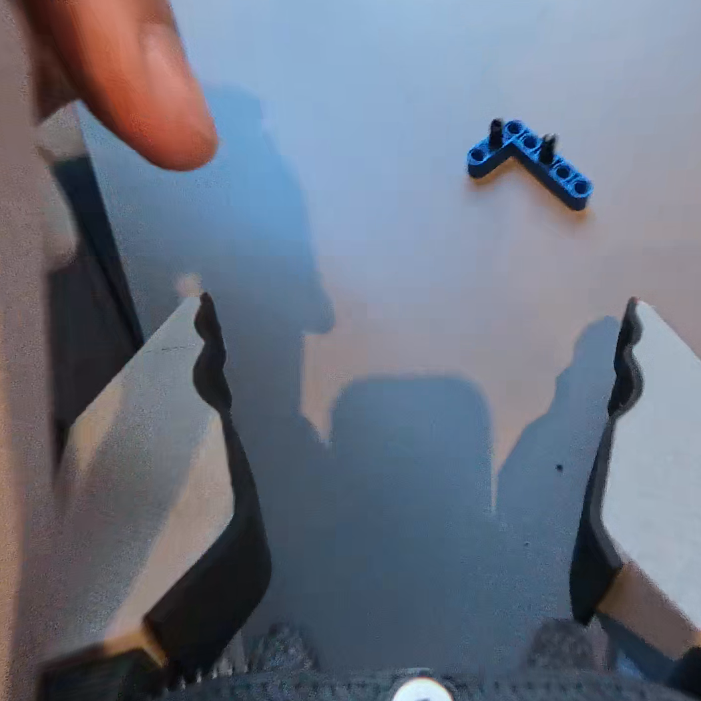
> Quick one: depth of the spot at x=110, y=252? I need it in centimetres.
Approximately 21.4 cm.
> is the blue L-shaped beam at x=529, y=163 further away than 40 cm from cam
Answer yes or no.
No
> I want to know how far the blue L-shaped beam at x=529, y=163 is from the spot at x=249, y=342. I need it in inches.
I get 4.4 in.
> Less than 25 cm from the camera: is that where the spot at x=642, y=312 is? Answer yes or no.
Yes
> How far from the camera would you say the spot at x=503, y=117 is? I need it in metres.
That's 0.188 m.
